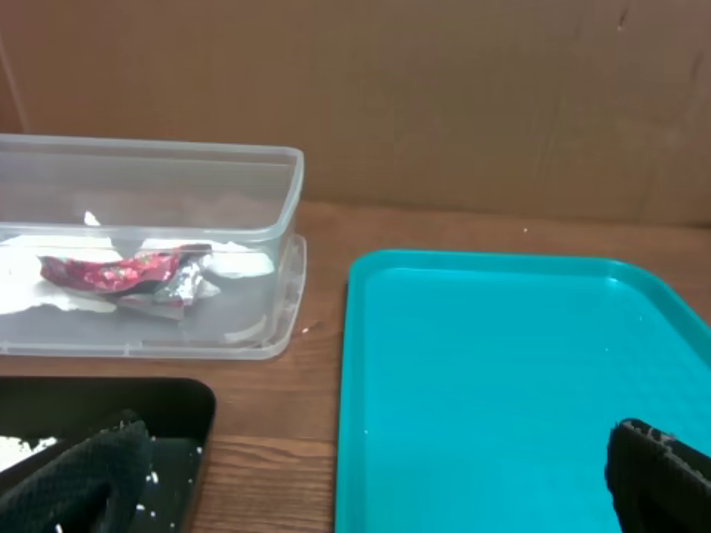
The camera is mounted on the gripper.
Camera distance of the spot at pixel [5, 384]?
276 mm
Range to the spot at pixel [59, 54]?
545 mm
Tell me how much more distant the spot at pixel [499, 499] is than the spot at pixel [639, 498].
181 mm
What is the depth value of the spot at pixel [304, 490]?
267 mm
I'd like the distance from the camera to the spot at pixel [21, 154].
457 mm
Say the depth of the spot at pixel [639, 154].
562 mm
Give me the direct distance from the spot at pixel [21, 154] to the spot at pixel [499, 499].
492 mm
